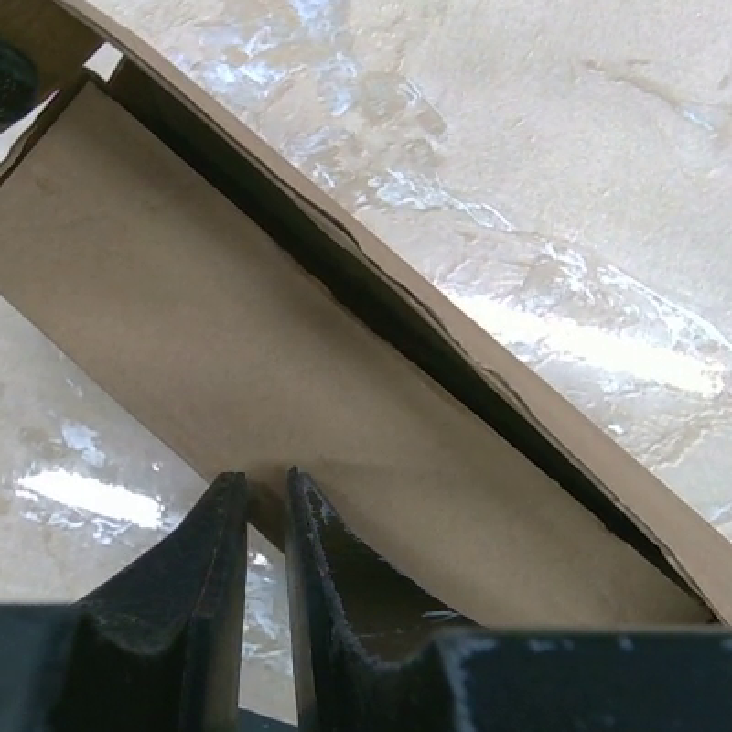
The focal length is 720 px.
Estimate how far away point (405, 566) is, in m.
0.153
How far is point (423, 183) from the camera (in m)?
0.237
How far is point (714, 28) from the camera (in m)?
0.226
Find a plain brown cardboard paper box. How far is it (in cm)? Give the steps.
Location: (202, 317)
Edges: (209, 476), (396, 258)
Size in pixels = sqrt((396 - 209)**2 + (476 - 258)**2) = 287 px
Physical size ~ 6.1 cm
Distance = focal length * physical size / size in pixels = 720 * 6.1 / 287 = 15.3 cm
